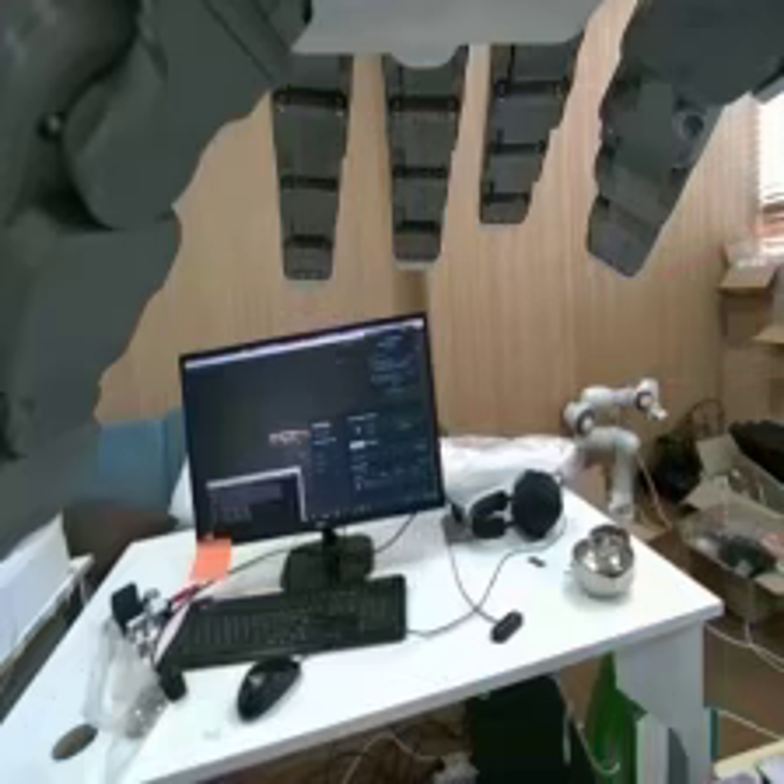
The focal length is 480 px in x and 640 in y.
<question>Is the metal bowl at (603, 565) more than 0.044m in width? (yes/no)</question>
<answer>Yes.</answer>
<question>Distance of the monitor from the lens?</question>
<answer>Maybe 1.025m.</answer>
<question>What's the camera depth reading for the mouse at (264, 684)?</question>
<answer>Maybe 0.712m.</answer>
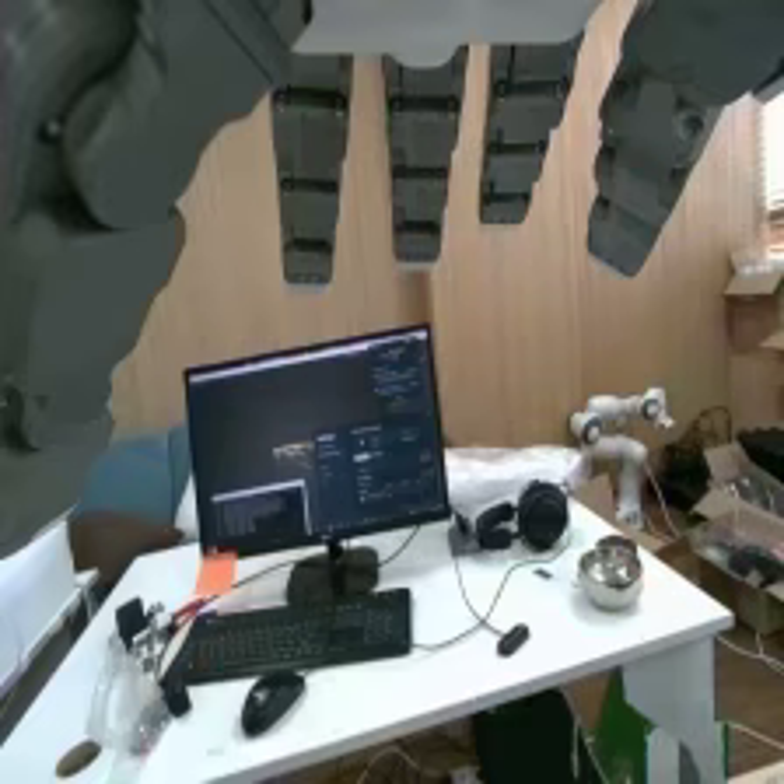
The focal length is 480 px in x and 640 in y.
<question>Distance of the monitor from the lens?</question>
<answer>Maybe 1.023m.</answer>
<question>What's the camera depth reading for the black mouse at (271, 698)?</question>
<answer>Maybe 0.707m.</answer>
